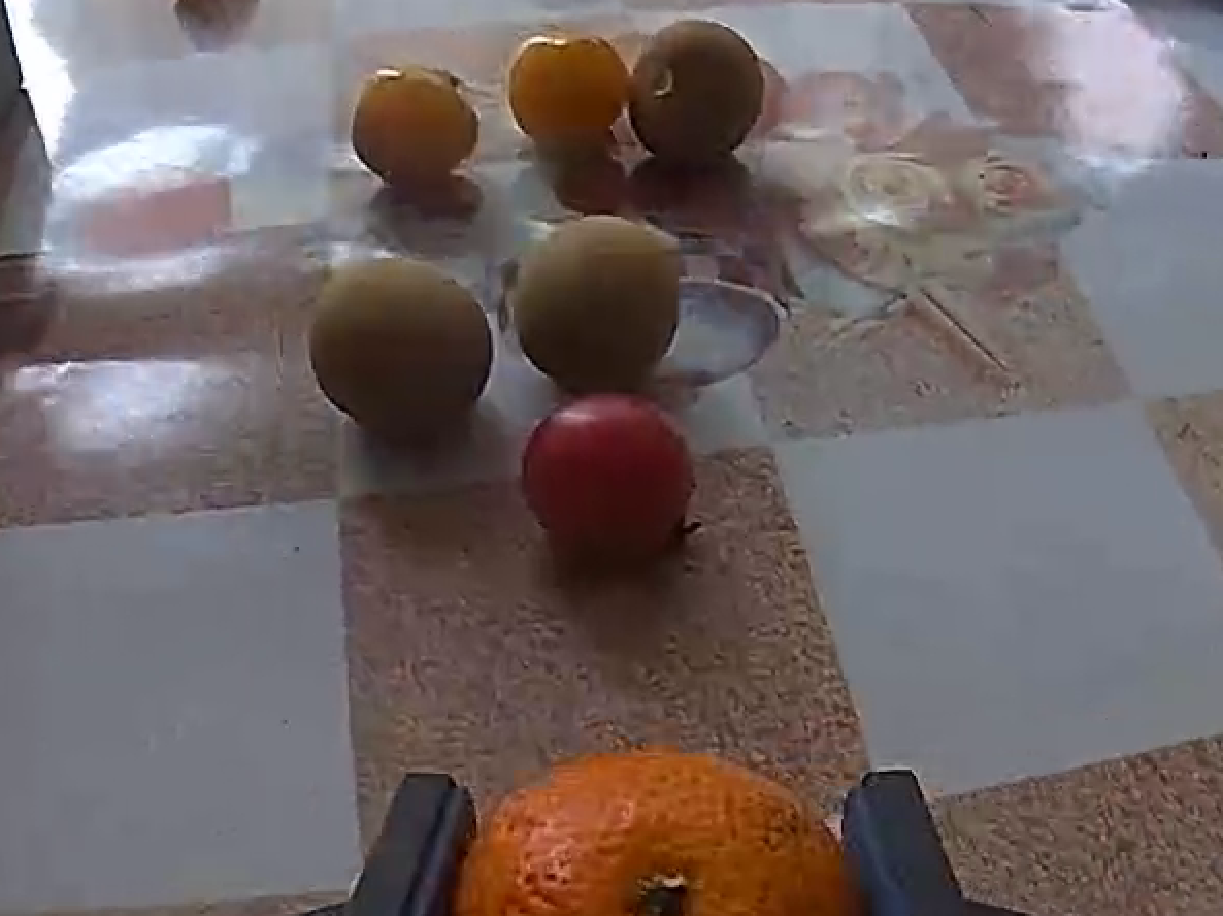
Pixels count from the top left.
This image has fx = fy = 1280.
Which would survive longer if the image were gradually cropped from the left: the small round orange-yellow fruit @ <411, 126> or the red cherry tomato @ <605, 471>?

The red cherry tomato.

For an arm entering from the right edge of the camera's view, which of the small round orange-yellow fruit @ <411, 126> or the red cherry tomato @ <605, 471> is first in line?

The red cherry tomato.

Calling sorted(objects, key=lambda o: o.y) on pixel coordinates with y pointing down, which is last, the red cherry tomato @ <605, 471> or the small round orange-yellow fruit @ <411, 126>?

The red cherry tomato.

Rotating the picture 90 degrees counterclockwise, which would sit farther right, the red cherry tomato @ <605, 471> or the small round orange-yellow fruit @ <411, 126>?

The red cherry tomato.

